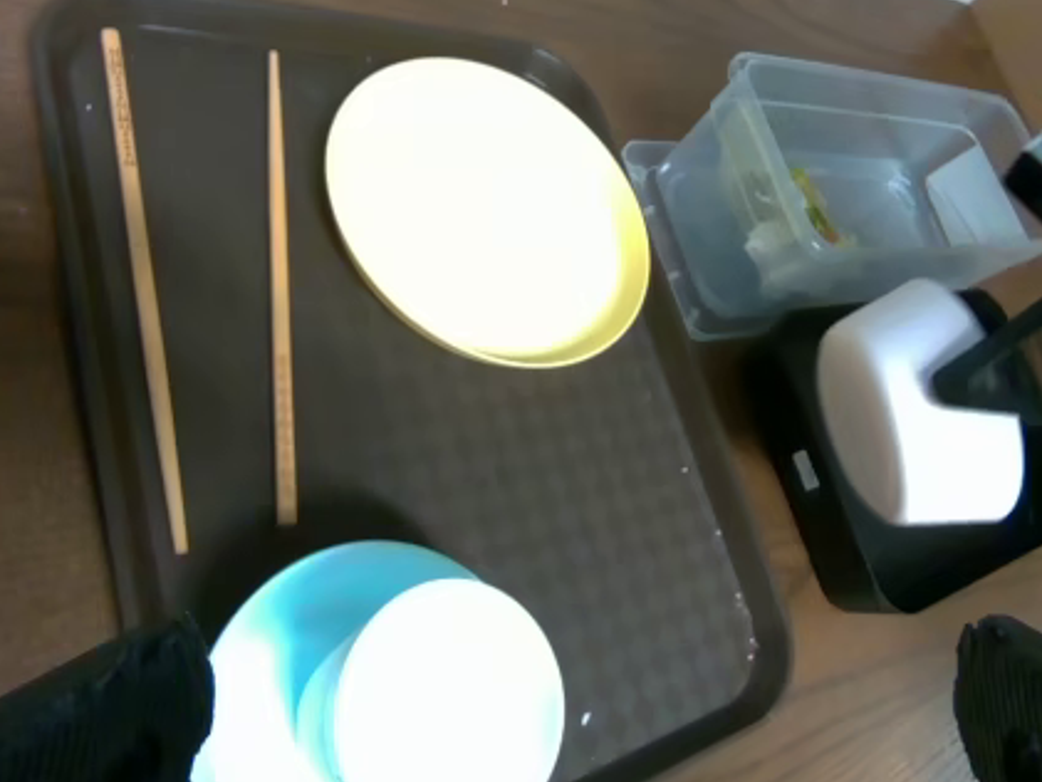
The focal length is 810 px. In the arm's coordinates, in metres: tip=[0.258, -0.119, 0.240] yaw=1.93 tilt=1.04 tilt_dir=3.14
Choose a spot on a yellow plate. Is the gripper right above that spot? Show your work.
Yellow plate: at (481, 191)
Where the gripper would land: (237, 744)
Gap right in the picture ≈ 0.079 m
Gap up in the picture ≈ 0.279 m
Picture right, in the arm's axes = (cos(yaw), sin(yaw)) = (cos(1.93), sin(1.93)) = (-0.352, 0.936)
Picture up, in the arm's axes = (-sin(yaw), cos(yaw)) = (-0.936, -0.352)
Move = gap right × picture right + gap up × picture up = 0.079 × (-0.352, 0.936) + 0.279 × (-0.936, -0.352) = (-0.289, -0.024) m
Target = tip + move = (0.258, -0.119) + (-0.289, -0.024) = (-0.031, -0.143) m
Distance to move = √((-0.289)² + (-0.024)²) = 0.290 m
Lined up (within 0.02 m)? 0.290 ≥ 0.02, so no
